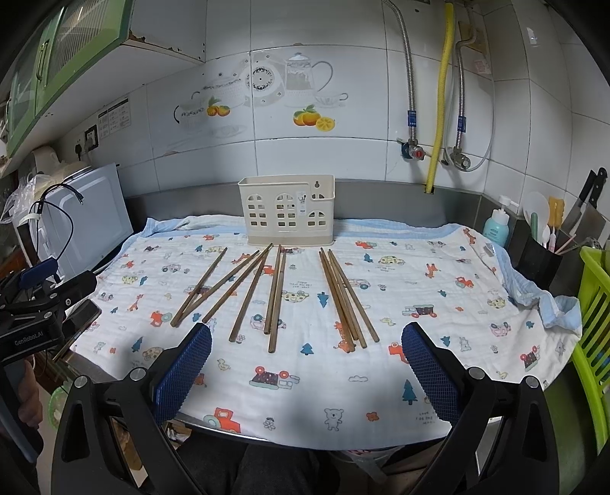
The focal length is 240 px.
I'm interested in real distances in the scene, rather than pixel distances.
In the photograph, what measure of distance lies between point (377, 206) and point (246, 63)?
1.664ft

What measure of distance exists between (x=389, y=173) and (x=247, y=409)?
585mm

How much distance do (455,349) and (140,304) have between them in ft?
1.732

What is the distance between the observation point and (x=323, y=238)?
50.3 cm

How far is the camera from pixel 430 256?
0.457 metres

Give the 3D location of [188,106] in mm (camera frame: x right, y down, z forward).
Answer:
(-313, -411, 476)

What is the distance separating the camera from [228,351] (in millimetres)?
286

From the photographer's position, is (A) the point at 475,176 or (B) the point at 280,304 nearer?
(B) the point at 280,304

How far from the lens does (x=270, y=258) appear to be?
0.475 metres

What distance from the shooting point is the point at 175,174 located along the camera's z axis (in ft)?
1.923

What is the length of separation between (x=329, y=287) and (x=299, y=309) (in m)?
0.070

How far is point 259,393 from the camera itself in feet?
0.766

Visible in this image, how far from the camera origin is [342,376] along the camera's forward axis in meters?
0.252

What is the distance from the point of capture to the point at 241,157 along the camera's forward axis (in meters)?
0.557

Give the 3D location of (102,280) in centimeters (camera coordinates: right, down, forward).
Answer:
(-48.2, 5.0, 40.6)

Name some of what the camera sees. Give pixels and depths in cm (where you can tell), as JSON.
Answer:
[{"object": "black tool pot", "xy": [540, 263]}, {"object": "cream slotted utensil holder", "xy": [287, 208], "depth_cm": 46.5}, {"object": "green rack", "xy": [595, 324]}, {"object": "printed muslin cloth", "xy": [439, 343]}]

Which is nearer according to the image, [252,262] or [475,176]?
[252,262]

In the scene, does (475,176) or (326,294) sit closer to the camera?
(326,294)
